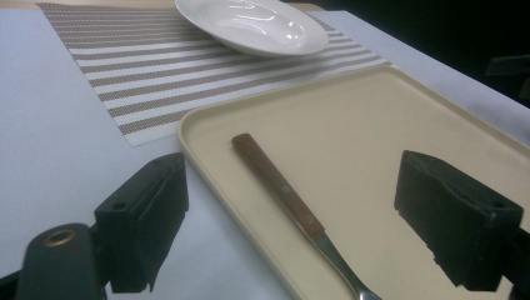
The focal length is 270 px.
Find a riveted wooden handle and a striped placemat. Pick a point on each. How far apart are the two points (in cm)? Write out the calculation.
Riveted wooden handle: at (249, 150), depth ~ 21.4 cm
Striped placemat: at (160, 71), depth ~ 28.0 cm
Difference in the image plane ~ 12.6 cm
Depth difference = 28.0 - 21.4 = 6.6 cm
Distance = sqrt(difference in the image plane**2 + depth difference**2) = sqrt(12.6**2 + 6.6**2) = 14.2 cm
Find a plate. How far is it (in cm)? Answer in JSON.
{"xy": [260, 28], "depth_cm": 41.9}
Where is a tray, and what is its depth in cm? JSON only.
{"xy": [334, 126], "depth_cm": 28.5}
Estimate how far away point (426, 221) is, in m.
0.080
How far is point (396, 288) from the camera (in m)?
0.172
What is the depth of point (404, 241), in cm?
20.1
